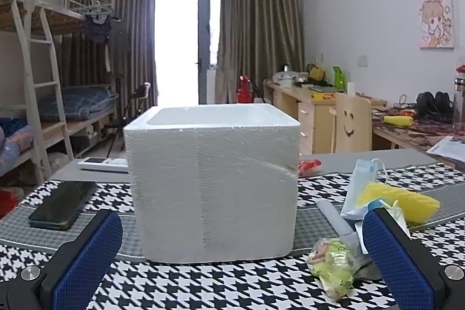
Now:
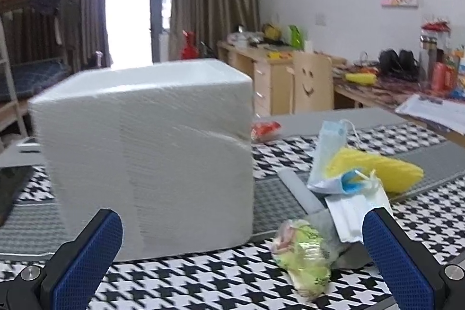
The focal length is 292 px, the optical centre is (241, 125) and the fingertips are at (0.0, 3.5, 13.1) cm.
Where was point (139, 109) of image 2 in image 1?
[215, 142]
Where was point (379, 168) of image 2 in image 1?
[401, 199]
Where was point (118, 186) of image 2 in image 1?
[191, 203]
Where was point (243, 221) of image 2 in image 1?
[287, 236]
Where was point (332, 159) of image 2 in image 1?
[362, 192]
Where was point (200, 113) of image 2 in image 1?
[261, 148]
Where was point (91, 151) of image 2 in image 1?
[173, 172]
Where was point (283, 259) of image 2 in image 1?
[316, 267]
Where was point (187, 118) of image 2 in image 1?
[251, 151]
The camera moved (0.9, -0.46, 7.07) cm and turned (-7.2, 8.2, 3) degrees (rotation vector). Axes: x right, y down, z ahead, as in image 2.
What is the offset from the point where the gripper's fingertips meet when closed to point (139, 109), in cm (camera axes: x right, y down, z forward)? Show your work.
Match in image 1: (215, 142)
Lens distortion: too large to triangulate
Estimated depth ~ 20.0 cm
Right of the camera ~ -7.3 cm
Down from the camera ~ -1.2 cm
From the fingertips = (right, down, depth) - fingertips = (-7.3, -1.2, 20.0) - (0.0, 3.5, 13.1) = (-7.3, -4.7, 6.9) cm
Is that point where the fingertips would close? no
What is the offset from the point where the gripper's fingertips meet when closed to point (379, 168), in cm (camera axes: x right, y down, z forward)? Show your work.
Match in image 1: (401, 199)
Lens distortion: too large to triangulate
Estimated depth ~ 29.5 cm
Right of the camera ~ 15.3 cm
Down from the camera ~ 4.7 cm
From the fingertips = (right, down, depth) - fingertips = (15.3, 4.7, 29.5) - (0.0, 3.5, 13.1) = (15.3, 1.2, 16.4) cm
Is that point where the fingertips would close? no
